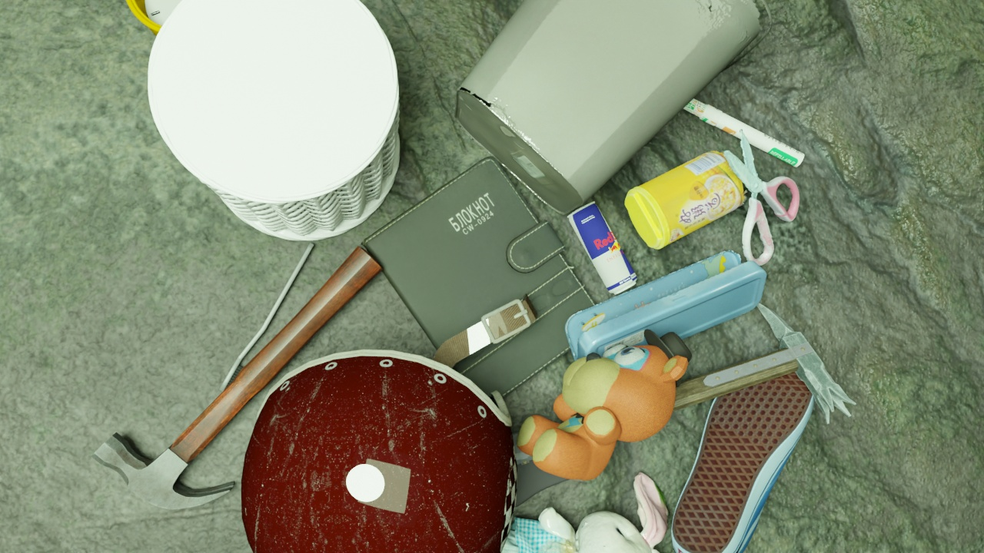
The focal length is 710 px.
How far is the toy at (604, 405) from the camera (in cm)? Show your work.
Edges: (531, 459), (686, 345)
Actual size ≈ 17.1 cm
Size in the image = √((686 - 531)² + (459 - 345)²) = 192 px
Distance = focal length × actual size / size in the image = 710 × 17.1 / 192 = 63.2 cm
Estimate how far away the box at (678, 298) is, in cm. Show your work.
Edges: (570, 350), (763, 269)
Actual size ≈ 21.2 cm
Size in the image = √((763 - 570)² + (350 - 269)²) = 209 px
Distance = focal length × actual size / size in the image = 710 × 21.2 / 209 = 72.0 cm
